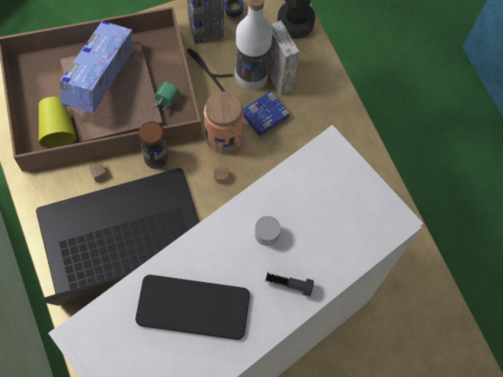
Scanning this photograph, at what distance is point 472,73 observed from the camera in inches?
102.59

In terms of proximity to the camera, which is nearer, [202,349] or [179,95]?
[202,349]

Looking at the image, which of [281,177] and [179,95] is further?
[179,95]

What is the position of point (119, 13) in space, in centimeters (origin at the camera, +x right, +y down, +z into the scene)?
(-44.2, -58.7, 264.4)

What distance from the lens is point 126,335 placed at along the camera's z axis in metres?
1.112

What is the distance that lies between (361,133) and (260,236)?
71.0 cm

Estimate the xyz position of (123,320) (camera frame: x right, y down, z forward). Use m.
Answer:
(-0.181, 0.187, 1.120)

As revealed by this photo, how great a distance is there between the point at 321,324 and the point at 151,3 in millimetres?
1643

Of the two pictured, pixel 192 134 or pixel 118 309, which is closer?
pixel 118 309

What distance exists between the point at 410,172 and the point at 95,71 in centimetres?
117.2

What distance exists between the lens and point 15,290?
209.3cm

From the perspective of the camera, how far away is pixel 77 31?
5.902ft

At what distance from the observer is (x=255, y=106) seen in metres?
1.771

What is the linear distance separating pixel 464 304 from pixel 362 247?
569 mm

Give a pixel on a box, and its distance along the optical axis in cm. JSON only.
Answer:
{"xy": [96, 67], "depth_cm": 166.6}

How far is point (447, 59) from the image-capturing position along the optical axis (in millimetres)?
2623

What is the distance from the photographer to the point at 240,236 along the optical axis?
117.2 centimetres

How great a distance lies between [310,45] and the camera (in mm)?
1864

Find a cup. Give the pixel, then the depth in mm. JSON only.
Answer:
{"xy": [54, 124], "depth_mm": 1677}
